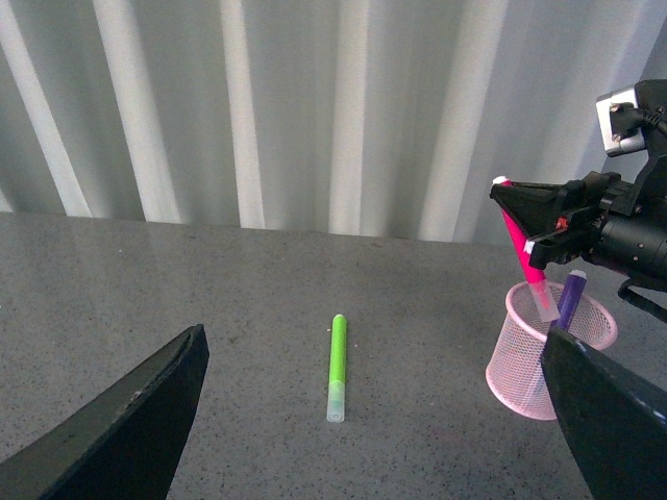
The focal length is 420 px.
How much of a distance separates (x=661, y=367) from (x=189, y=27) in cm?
70.2

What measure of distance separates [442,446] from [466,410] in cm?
4.9

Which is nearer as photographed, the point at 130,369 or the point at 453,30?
the point at 130,369

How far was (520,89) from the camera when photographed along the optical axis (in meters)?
0.56

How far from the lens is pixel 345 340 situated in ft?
1.50

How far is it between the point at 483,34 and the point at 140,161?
1.650 ft

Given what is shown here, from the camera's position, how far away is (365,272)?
58.2 cm

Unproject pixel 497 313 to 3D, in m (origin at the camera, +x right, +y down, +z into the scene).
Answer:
(0.205, 0.071, 0.517)

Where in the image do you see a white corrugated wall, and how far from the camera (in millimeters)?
[313,104], 602 millimeters

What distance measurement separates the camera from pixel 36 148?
0.66 metres

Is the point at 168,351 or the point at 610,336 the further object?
the point at 610,336

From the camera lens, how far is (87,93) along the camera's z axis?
0.60 m

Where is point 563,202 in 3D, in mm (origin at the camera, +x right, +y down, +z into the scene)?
(160, -37, 287)

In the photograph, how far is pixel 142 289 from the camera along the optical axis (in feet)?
1.74

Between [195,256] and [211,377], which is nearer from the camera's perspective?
[211,377]

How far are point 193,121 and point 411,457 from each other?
539 millimetres

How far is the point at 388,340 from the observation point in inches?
18.40

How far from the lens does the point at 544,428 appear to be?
14.80 inches
